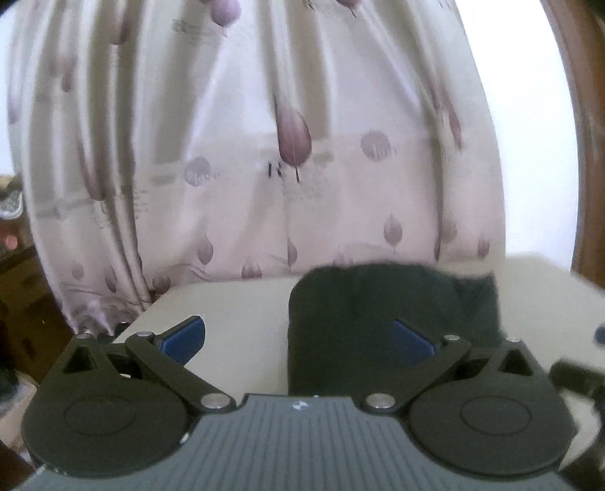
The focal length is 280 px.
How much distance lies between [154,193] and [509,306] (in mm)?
906

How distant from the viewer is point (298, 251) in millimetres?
742

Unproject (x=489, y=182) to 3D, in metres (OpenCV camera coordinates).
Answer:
(0.528, -0.190, 0.628)

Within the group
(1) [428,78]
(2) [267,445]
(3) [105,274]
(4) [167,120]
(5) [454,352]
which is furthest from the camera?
(3) [105,274]

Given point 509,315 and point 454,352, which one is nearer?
point 454,352

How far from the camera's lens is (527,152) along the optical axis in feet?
1.978

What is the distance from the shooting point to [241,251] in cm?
77.1

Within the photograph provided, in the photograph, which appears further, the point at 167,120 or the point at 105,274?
the point at 105,274

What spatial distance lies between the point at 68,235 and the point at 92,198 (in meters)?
0.251

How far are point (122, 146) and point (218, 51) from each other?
378mm

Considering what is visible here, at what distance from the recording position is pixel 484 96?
565 mm

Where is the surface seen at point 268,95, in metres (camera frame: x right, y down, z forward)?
(-0.073, -0.382, 0.609)

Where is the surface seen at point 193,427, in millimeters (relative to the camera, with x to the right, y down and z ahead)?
(-23, 39, 50)

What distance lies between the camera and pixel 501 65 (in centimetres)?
54.2

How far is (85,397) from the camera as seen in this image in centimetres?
4.8

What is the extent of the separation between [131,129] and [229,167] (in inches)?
11.98

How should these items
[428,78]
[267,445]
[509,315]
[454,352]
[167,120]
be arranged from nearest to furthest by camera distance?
[267,445] < [454,352] < [509,315] < [428,78] < [167,120]

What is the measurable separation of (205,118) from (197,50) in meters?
0.230

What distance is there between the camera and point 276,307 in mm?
613

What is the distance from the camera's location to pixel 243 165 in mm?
702

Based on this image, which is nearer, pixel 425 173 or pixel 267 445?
pixel 267 445

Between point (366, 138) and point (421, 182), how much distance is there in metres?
0.184

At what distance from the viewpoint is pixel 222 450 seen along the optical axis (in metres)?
0.043
